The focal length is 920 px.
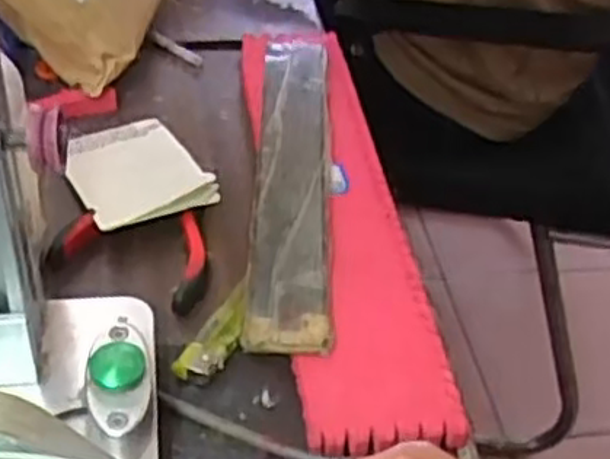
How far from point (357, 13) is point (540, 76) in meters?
0.213

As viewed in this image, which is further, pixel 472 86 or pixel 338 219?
pixel 472 86

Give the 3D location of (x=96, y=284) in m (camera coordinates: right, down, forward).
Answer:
(-0.110, 0.029, 0.487)

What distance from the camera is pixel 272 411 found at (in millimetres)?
432

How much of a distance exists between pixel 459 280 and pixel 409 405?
984 millimetres

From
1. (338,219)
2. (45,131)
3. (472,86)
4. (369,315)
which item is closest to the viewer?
(45,131)

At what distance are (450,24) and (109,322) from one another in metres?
0.452

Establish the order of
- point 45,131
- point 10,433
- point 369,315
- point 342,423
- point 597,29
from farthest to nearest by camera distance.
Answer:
1. point 597,29
2. point 369,315
3. point 342,423
4. point 45,131
5. point 10,433

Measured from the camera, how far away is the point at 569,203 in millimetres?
955

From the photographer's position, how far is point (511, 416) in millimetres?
1429

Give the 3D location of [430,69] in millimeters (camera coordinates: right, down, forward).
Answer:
(114, -146, 837)

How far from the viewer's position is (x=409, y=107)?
0.860m

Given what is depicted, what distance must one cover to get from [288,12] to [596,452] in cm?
83.7

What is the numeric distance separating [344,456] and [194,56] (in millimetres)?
331

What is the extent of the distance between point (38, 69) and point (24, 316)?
0.254m

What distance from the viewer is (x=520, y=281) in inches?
53.89

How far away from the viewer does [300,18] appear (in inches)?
26.79

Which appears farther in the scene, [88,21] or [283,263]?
[88,21]

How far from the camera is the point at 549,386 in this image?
1.403 meters

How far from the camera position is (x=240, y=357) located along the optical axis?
1.466 feet

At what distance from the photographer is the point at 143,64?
620 millimetres

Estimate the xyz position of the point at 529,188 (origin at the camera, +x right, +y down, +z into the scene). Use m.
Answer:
(0.229, -0.042, 0.939)
